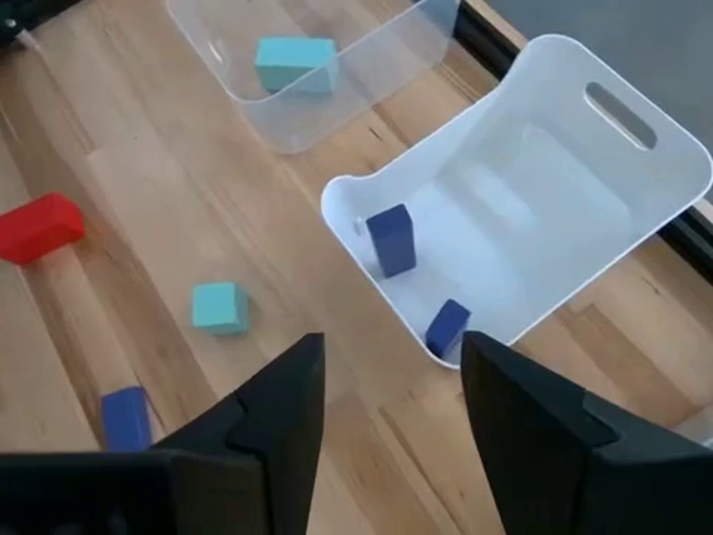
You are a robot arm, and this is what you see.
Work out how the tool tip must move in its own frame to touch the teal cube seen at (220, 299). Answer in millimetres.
Left: 102 millimetres, down: 79 millimetres, forward: 205 millimetres.
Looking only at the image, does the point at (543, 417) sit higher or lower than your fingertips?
Lower.
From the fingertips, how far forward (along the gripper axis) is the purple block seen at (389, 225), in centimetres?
17.4 centimetres.
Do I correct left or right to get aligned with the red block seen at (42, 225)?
Left.
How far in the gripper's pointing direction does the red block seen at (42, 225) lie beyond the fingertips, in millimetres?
259 millimetres.
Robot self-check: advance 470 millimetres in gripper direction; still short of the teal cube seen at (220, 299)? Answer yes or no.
No.
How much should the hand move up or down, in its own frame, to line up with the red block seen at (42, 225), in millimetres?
Down: 41 millimetres.
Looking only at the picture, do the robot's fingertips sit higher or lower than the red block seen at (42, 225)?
Lower.
